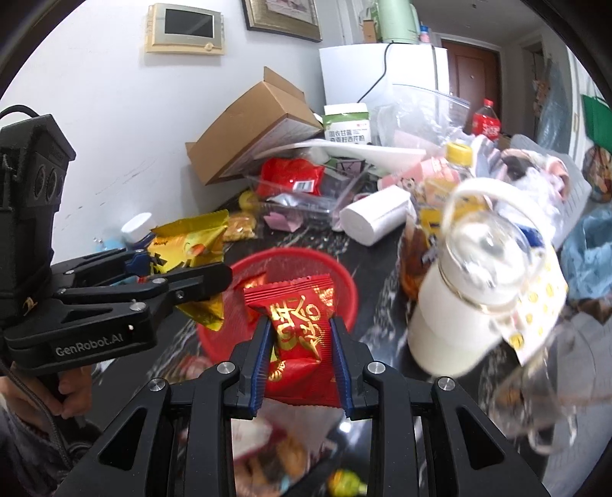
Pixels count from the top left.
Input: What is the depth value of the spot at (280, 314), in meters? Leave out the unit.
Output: 0.11
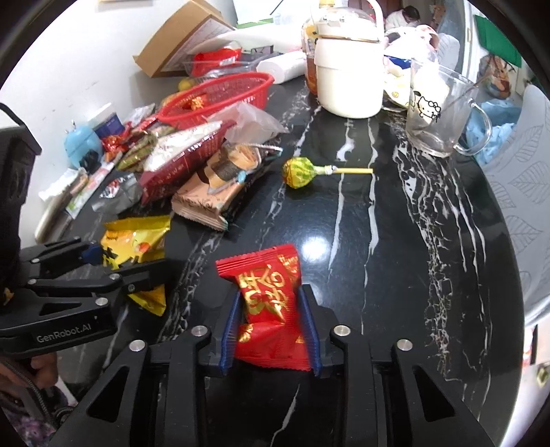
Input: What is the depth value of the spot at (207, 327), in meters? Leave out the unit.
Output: 0.08
